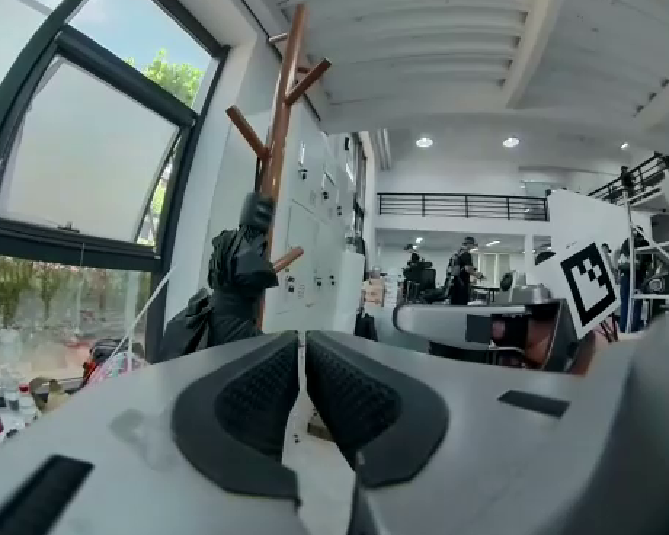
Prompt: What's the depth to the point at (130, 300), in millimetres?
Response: 903 mm.

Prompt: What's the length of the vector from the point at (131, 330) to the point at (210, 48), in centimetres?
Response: 171.7 cm.

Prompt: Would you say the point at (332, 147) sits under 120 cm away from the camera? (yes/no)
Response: No.

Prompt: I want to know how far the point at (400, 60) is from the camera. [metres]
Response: 1.358 m.

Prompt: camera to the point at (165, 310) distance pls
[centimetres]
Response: 95.8 cm.

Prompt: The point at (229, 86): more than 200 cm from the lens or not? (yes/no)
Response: No.

